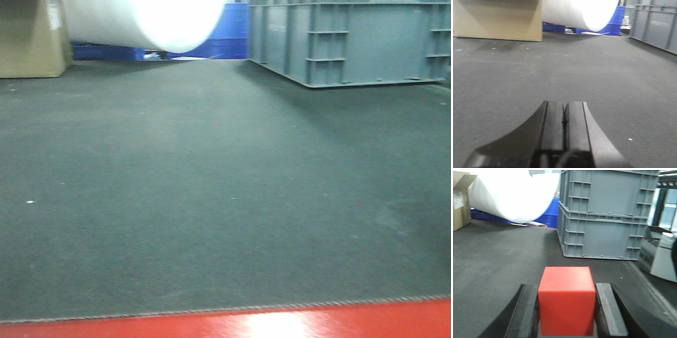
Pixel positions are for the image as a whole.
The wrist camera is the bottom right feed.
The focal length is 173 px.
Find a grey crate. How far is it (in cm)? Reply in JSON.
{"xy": [608, 217], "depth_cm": 81.7}
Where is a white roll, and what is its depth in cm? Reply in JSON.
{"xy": [512, 197], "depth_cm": 118.0}
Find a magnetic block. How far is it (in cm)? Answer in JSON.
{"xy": [566, 301], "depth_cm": 9.9}
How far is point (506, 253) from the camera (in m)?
0.858
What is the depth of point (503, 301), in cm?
51.4
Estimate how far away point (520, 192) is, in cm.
121.3
